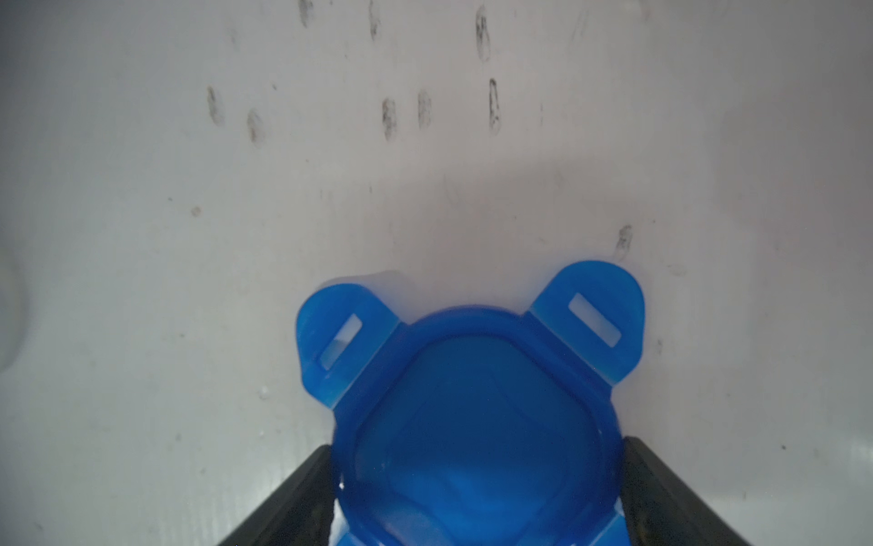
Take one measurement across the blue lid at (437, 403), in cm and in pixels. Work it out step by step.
True span ≈ 8.3 cm
Endpoints: (324, 403), (610, 403)
Apparent span = 610 - 324 = 286 px
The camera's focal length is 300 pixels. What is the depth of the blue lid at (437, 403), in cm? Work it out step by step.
Distance from the camera = focal length · true span / apparent span = 300 · 8.3 / 286 = 8.7 cm
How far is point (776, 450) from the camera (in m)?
0.09
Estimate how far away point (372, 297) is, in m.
0.09
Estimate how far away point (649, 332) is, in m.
0.09
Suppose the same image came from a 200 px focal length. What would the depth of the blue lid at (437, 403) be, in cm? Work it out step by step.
Distance from the camera = focal length · true span / apparent span = 200 · 8.3 / 286 = 5.8 cm
